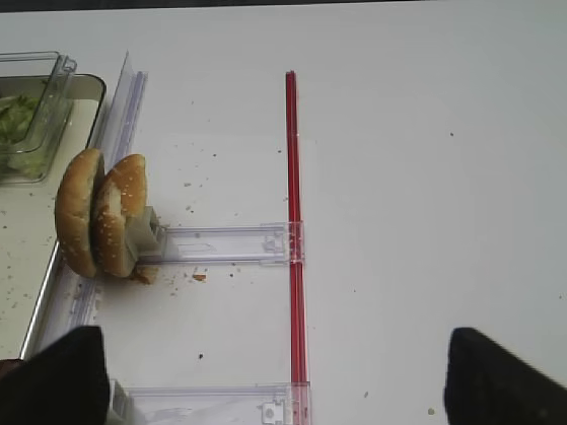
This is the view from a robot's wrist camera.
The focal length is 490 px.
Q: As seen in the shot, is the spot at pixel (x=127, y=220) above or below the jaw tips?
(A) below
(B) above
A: B
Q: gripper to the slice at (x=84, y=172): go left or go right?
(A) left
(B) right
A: A
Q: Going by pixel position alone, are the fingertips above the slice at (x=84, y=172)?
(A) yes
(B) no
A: B
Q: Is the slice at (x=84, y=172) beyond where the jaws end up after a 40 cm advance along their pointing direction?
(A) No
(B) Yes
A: A
